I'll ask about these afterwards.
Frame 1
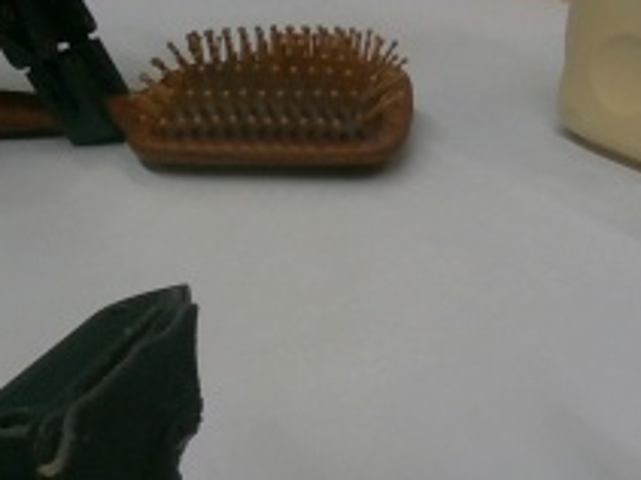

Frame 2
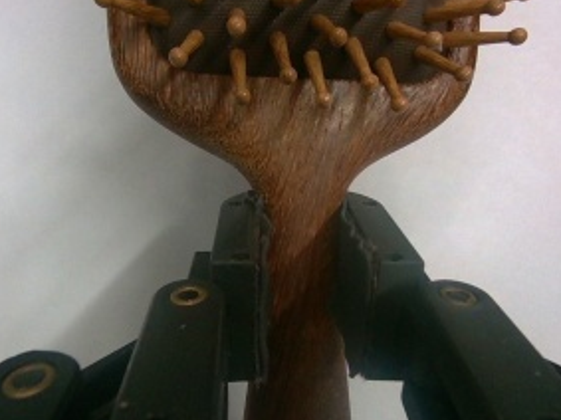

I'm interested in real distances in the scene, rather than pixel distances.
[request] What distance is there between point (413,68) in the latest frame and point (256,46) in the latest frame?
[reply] Best guess: 3.1 cm.
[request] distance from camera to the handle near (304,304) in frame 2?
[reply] About 8.8 cm from the camera.
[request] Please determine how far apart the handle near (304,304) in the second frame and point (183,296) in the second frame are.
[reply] Straight line: 2.8 cm.
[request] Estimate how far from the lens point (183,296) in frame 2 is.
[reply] Depth: 7.0 cm.
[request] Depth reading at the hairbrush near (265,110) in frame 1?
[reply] The hairbrush near (265,110) in frame 1 sits about 29.7 cm away.
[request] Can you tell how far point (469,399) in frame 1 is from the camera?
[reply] Point (469,399) in frame 1 sits about 18.9 cm away.
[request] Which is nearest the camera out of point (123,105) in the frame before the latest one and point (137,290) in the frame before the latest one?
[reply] Looks like point (137,290) in the frame before the latest one.
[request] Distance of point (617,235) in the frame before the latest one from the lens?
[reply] Somewhere near 24.8 cm.
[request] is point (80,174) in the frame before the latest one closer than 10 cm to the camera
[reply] Nope.
